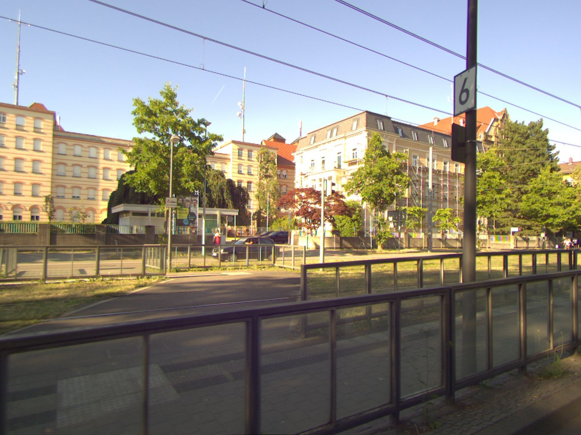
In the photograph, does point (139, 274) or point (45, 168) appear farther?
point (45, 168)

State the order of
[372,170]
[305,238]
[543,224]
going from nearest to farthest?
[372,170] → [305,238] → [543,224]

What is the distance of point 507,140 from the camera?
6344 cm

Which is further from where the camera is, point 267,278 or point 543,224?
point 543,224

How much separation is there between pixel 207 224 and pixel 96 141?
5288 cm

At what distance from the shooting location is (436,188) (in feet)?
197

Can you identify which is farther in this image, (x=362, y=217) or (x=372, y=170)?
(x=362, y=217)

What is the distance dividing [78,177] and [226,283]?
70.0 meters

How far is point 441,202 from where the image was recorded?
60.5m

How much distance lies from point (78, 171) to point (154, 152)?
54.5m

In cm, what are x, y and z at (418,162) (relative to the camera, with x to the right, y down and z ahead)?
(2006, -829, 5753)

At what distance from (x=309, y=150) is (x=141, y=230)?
120ft

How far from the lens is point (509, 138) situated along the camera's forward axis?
203 ft

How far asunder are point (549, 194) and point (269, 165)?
4613 centimetres

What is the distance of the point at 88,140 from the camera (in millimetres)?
67499

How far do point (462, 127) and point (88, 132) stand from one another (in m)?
77.5

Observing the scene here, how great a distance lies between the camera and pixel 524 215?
61.0 meters

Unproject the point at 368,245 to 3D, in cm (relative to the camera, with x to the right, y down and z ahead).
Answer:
(815, 286, 3844)

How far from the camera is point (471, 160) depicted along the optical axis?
354 cm

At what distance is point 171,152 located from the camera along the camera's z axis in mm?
22934

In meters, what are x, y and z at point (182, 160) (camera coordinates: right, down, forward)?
(-6.44, -3.29, 20.92)

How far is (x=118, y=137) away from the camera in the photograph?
70.5m

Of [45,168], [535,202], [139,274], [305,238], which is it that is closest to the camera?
[139,274]
